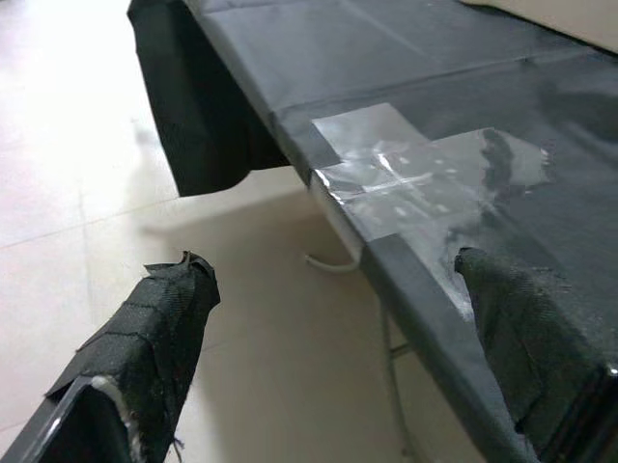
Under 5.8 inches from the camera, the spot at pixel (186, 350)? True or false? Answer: true
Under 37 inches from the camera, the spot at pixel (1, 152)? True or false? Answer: false
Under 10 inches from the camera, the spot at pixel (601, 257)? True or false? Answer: true
